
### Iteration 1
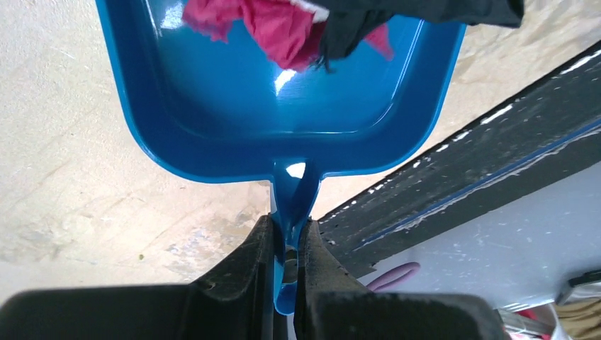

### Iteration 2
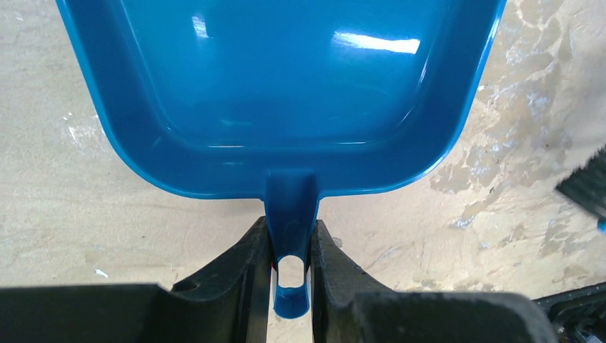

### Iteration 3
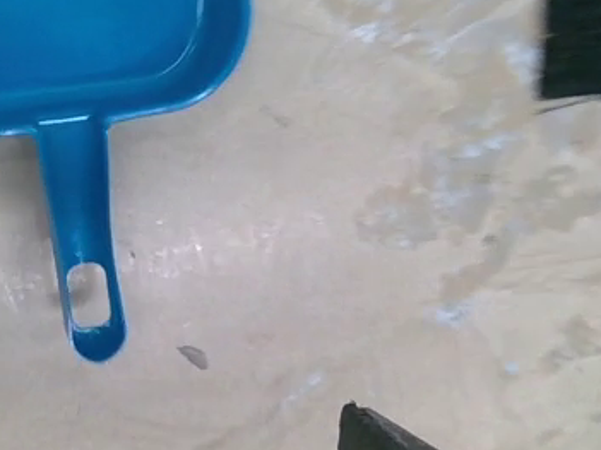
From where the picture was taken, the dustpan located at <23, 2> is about two hundred thirteen millimetres away.
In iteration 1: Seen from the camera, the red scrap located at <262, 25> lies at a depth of one hundred six millimetres.
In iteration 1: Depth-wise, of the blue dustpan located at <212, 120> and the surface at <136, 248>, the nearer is the blue dustpan located at <212, 120>.
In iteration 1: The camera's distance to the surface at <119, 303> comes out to thirty-three millimetres.
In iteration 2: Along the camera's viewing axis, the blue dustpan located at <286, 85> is one hundred twenty-four millimetres out.
